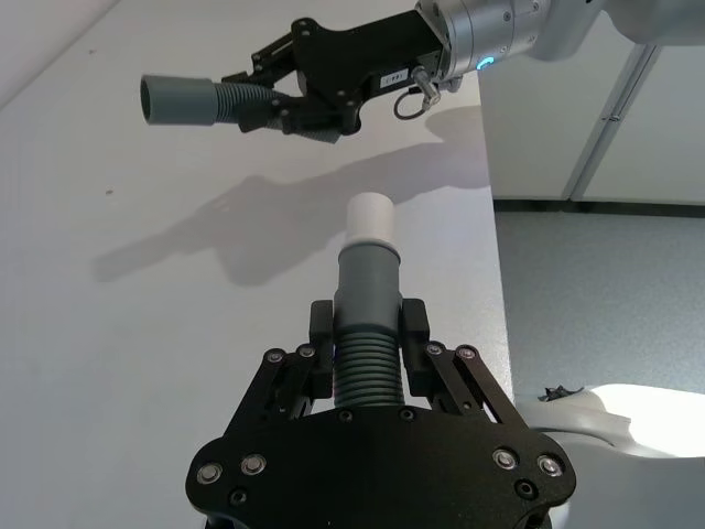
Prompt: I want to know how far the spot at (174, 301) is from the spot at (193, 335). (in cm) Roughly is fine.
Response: They're about 3 cm apart.

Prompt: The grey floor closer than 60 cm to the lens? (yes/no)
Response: No.

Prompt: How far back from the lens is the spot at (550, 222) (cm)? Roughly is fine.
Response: Approximately 123 cm.

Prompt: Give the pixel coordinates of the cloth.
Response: This photo doesn't show any cloth.

